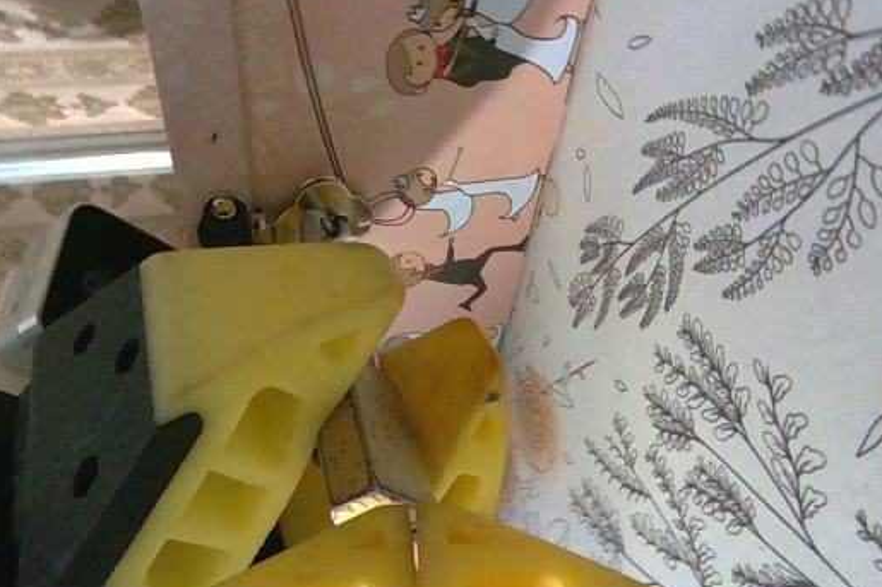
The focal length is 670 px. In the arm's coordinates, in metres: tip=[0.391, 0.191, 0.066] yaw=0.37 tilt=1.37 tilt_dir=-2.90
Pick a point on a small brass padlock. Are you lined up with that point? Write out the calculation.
Small brass padlock: pixel (355, 438)
Where the gripper would land if it went straight down: (415, 538)
Gap right in the picture ~ -0.008 m
Gap up in the picture ~ 0.012 m
Picture right, in the arm's axes = (cos(yaw), sin(yaw)) = (cos(0.37), sin(0.37)) = (0.932, 0.362)
Picture up, in the arm's axes = (-sin(yaw), cos(yaw)) = (-0.362, 0.932)
Move = gap right * picture right + gap up * picture up = -0.008 * (0.932, 0.362) + 0.012 * (-0.362, 0.932) = (-0.012, 0.008) m
Goal = tip + move = (0.391, 0.191) + (-0.012, 0.008) = (0.379, 0.199) m
Length of the move = sqrt((-0.012)**2 + 0.008**2) = 0.014 m
Lined up (within 0.02 m)? 0.014 < 0.02, so yes
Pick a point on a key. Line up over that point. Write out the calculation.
Key: pixel (363, 502)
Where the gripper would land if it went straight down: (415, 538)
Gap right in the picture ~ -0.001 m
Gap up in the picture ~ 0.007 m
Picture right, in the arm's axes = (cos(yaw), sin(yaw)) = (cos(0.37), sin(0.37)) = (0.932, 0.362)
Picture up, in the arm's axes = (-sin(yaw), cos(yaw)) = (-0.362, 0.932)
Move = gap right * picture right + gap up * picture up = -0.001 * (0.932, 0.362) + 0.007 * (-0.362, 0.932) = (-0.003, 0.006) m
Goal = tip + move = (0.391, 0.191) + (-0.003, 0.006) = (0.388, 0.197) m
Length of the move = sqrt((-0.003)**2 + 0.006**2) = 0.007 m
Lined up to begin with (within 0.02 m)? 0.007 < 0.02, so yes
